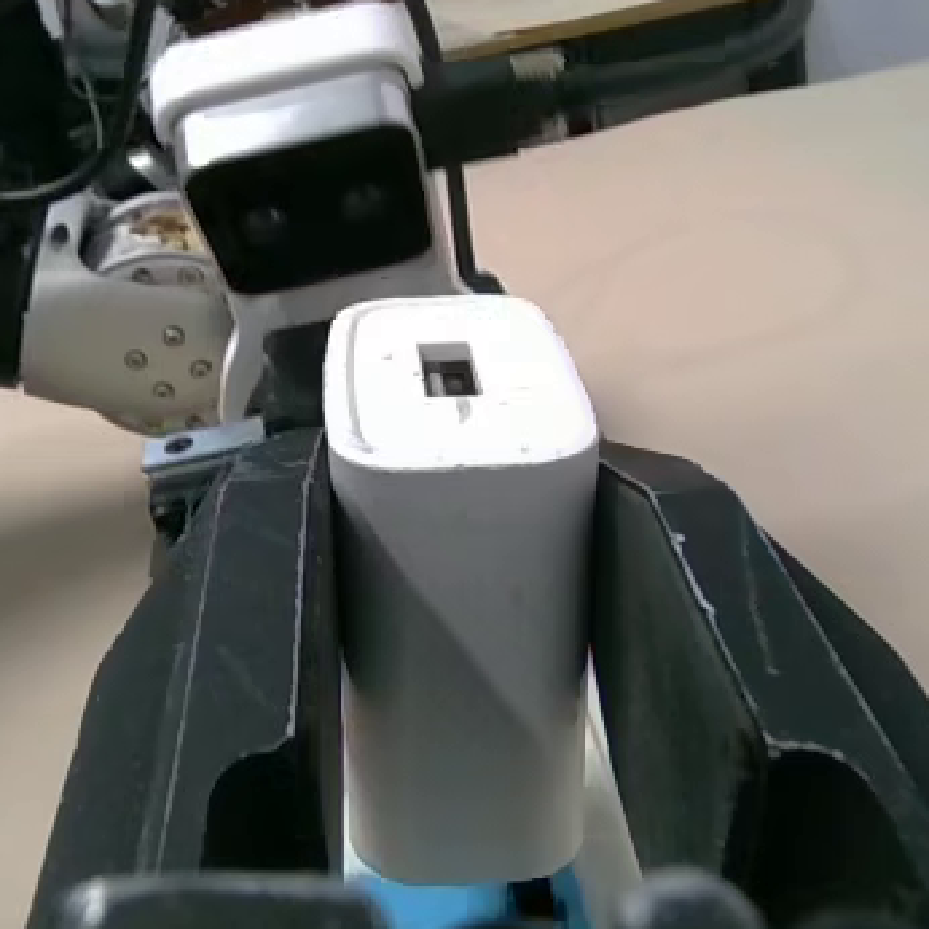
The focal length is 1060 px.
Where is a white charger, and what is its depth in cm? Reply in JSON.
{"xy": [455, 527], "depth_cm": 8.3}
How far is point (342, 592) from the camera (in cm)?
8.7
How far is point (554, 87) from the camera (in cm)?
19.4
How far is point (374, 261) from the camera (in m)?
0.196
